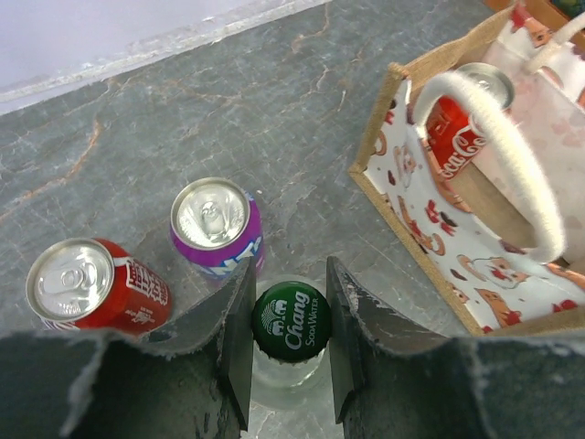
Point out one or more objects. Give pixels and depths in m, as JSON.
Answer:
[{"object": "purple drink can", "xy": [217, 224], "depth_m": 0.241}, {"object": "red cola can", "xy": [452, 137], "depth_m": 0.312}, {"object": "red drink can", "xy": [92, 286], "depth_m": 0.222}, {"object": "green cap", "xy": [291, 320], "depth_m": 0.115}]

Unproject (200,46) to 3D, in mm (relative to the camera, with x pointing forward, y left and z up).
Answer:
(452, 124, 220)

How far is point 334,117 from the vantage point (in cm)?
41.9

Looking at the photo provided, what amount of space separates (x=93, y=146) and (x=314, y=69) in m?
0.275

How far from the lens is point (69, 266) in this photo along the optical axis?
0.744ft

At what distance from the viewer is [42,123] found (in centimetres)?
40.0

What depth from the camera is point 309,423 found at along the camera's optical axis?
0.296 m

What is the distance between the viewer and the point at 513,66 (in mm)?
295

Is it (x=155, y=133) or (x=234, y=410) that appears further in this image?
(x=155, y=133)

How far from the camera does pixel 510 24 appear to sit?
28.2 centimetres

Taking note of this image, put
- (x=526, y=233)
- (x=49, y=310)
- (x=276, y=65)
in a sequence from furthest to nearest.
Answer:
(x=276, y=65) > (x=526, y=233) > (x=49, y=310)

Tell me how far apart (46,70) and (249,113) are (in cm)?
23.3

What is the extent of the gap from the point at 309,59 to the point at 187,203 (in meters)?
0.294

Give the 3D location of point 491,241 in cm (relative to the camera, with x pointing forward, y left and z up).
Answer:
(21.9, -11.9, -1.4)

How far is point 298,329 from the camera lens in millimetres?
114

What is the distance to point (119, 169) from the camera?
0.381 meters

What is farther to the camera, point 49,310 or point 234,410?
point 49,310

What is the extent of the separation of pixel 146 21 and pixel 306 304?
1.384 ft
